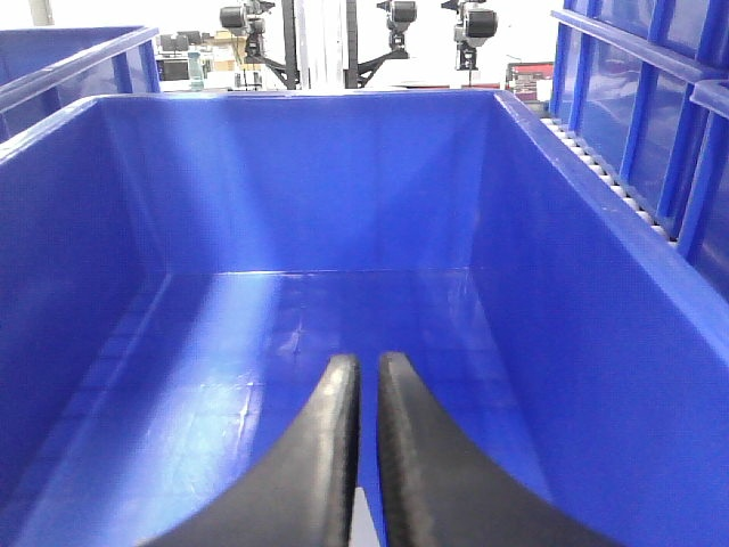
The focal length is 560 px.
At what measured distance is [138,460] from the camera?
13.58 inches

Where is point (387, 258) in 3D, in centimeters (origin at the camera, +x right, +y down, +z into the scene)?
(2.4, 0.2, 52.7)

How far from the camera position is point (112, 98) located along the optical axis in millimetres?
459

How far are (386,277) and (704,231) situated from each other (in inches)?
11.21

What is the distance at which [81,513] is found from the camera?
312 mm

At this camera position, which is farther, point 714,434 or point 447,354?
point 447,354

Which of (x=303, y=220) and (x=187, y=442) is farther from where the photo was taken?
(x=303, y=220)

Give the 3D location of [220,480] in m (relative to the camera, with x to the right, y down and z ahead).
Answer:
(-0.083, 0.131, 0.331)

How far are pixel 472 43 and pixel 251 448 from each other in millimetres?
1514

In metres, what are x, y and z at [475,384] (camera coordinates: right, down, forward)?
(0.079, 0.091, 0.396)

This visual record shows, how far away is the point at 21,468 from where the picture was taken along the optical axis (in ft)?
1.092

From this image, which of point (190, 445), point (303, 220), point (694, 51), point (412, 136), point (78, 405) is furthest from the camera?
point (694, 51)

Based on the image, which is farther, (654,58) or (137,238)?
(654,58)

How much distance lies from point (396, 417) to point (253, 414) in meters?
0.310

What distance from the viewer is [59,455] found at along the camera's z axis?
34.8 cm

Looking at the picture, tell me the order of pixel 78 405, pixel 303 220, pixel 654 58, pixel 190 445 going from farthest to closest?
pixel 654 58, pixel 303 220, pixel 78 405, pixel 190 445

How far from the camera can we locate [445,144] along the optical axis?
477mm

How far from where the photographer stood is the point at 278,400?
1.274 ft

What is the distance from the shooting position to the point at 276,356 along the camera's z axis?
1.414 ft

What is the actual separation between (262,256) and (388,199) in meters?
0.131

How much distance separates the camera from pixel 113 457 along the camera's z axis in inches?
13.64

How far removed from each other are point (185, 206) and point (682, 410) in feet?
1.388

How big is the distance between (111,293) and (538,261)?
335 mm
